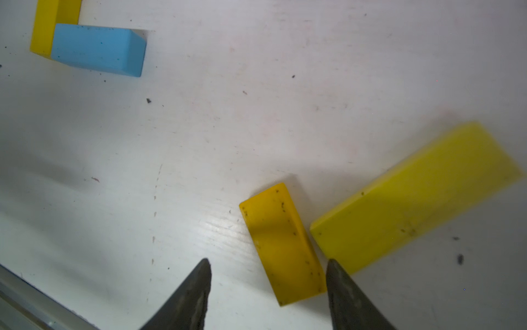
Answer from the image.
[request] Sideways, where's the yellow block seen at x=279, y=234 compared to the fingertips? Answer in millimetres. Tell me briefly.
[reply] Maybe 7 mm to the right.
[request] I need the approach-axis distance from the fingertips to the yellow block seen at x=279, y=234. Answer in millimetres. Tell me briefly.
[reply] Roughly 14 mm.
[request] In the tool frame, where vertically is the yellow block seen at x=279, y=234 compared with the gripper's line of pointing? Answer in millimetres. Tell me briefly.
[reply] Just 9 mm up.
